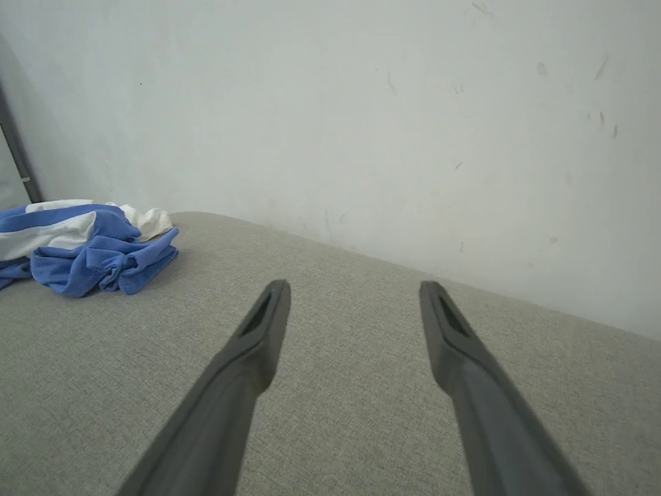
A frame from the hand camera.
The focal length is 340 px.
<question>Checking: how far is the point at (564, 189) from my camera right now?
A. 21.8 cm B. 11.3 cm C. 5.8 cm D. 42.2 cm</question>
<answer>D</answer>
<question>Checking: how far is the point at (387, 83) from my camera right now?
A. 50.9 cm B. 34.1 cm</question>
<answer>A</answer>
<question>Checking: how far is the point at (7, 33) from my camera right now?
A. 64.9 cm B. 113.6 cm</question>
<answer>B</answer>
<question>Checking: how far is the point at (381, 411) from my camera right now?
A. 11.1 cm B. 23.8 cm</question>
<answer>B</answer>
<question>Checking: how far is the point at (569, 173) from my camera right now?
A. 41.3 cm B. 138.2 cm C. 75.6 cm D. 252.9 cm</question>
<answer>A</answer>
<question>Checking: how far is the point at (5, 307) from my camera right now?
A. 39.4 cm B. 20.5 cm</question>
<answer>A</answer>
